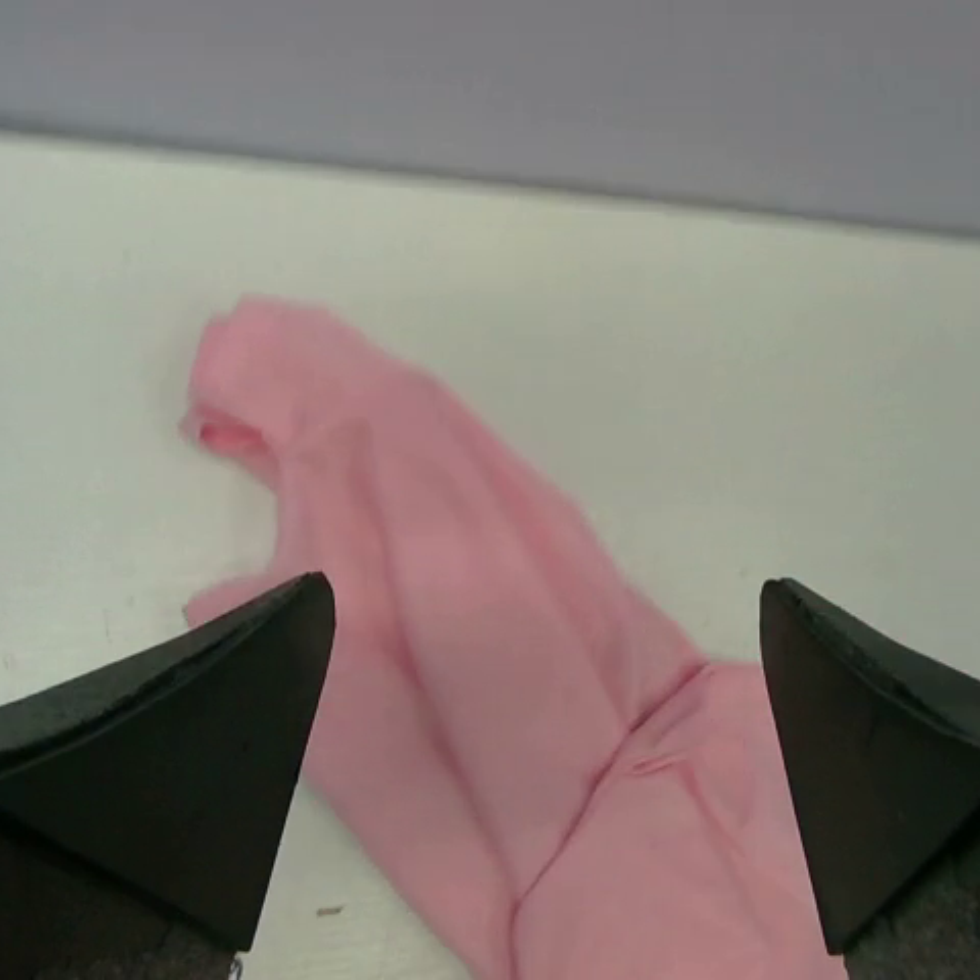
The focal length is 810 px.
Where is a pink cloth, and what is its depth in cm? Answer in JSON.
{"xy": [560, 780], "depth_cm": 39.5}
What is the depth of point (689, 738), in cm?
42.3
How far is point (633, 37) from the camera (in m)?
0.328
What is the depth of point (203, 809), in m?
0.098
